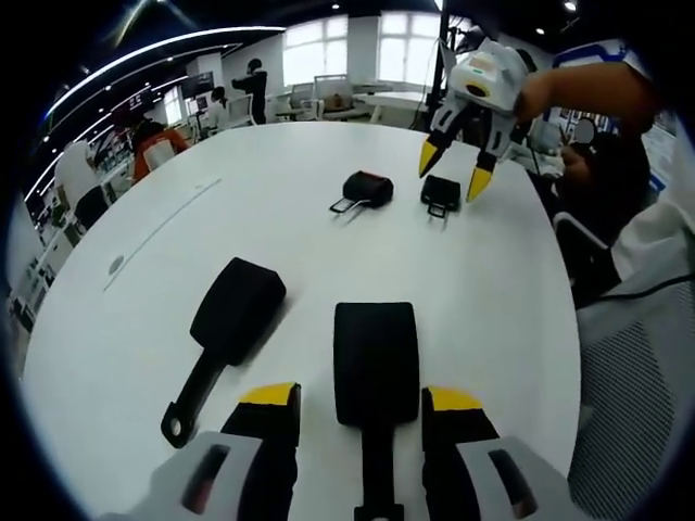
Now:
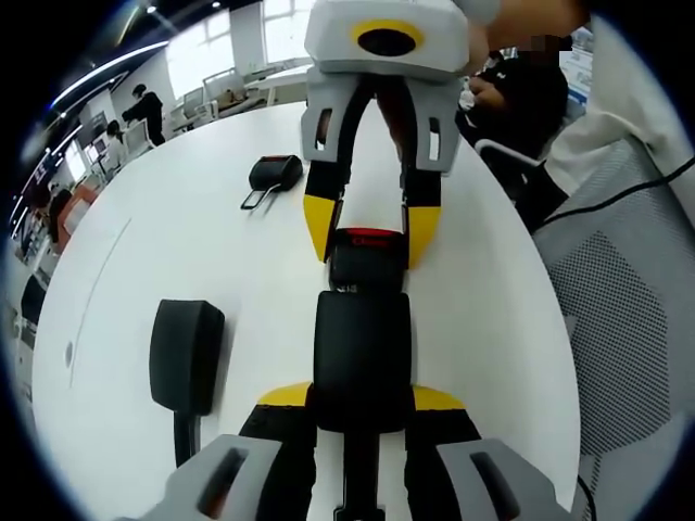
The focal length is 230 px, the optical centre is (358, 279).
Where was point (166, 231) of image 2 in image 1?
[253, 203]
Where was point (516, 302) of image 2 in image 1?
[542, 369]
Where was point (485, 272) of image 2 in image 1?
[524, 334]
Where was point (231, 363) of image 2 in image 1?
[276, 332]
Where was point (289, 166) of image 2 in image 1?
[381, 187]
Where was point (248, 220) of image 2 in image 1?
[332, 222]
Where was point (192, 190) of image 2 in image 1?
[287, 177]
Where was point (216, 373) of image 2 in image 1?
[258, 335]
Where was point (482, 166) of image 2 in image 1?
[552, 237]
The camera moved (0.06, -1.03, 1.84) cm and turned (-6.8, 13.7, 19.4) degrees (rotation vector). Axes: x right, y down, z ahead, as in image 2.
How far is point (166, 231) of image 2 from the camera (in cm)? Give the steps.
Same point in image 1: (253, 203)
Lens distortion: too large to triangulate
Depth ≈ 20.0 cm
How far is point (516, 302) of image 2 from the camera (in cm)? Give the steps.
Same point in image 1: (542, 369)
Lens distortion: too large to triangulate
Depth ≈ 15.2 cm
